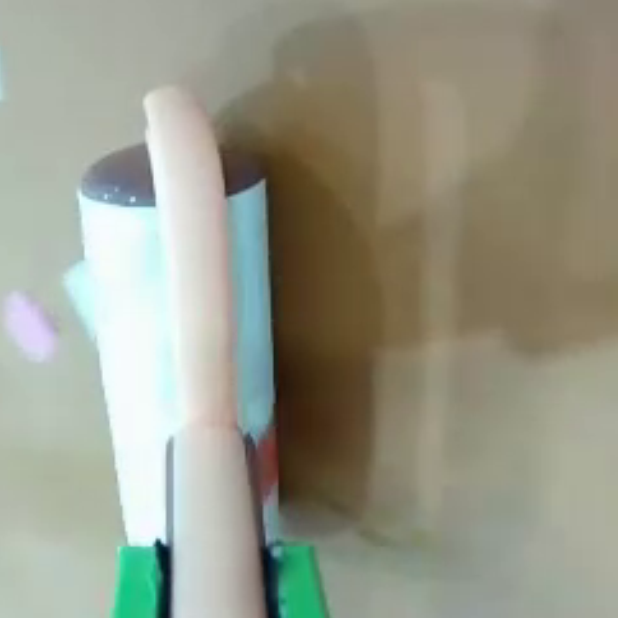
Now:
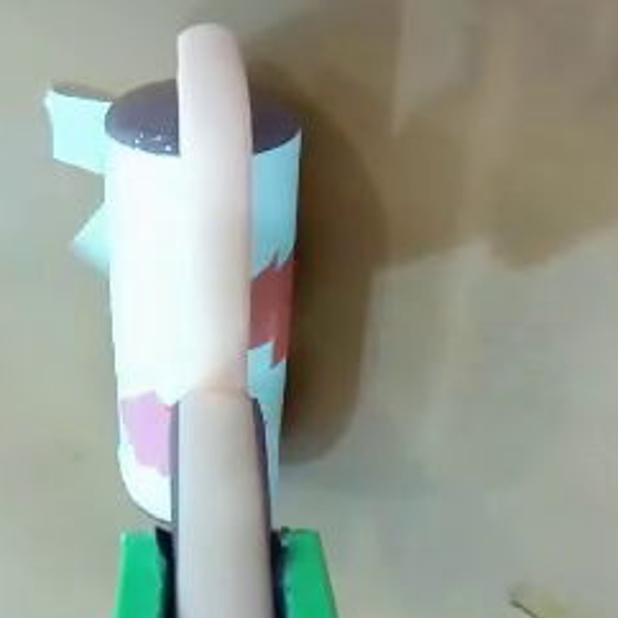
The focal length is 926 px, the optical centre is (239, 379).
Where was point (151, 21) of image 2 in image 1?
out of view
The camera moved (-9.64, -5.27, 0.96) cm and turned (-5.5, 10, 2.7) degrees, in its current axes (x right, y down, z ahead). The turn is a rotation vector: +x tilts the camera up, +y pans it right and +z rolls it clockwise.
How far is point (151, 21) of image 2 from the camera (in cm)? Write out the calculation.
Same point in image 1: out of view, so can't triangulate
Depth by eye ≈ 20.8 cm
